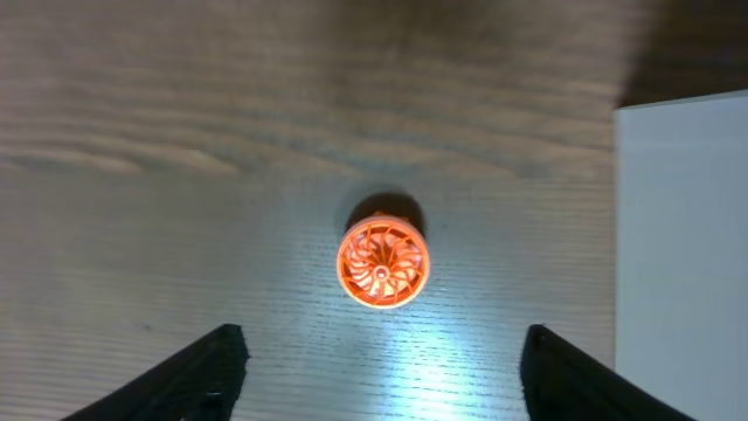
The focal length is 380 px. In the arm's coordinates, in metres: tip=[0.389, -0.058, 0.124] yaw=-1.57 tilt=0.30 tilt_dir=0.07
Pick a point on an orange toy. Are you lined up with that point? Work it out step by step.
Orange toy: at (382, 253)
Where the gripper would land: (379, 241)
Error right in the picture ≈ 0.002 m
Error up in the picture ≈ -0.006 m
Picture right, in the arm's axes = (cos(yaw), sin(yaw)) = (cos(-1.57), sin(-1.57)) = (0.001, -1.000)
Picture up, in the arm's axes = (-sin(yaw), cos(yaw)) = (1.000, 0.001)
Move = error right × picture right + error up × picture up = 0.002 × (0.001, -1.000) + (-0.006) × (1.000, 0.001) = (-0.006, -0.002) m
New position = tip + move = (0.389, -0.058) + (-0.006, -0.002) = (0.383, -0.060) m
Distance to move = √((-0.006)² + (-0.002)²) = 0.006 m
Lined up (within 0.02 m)? 0.006 < 0.02, so yes
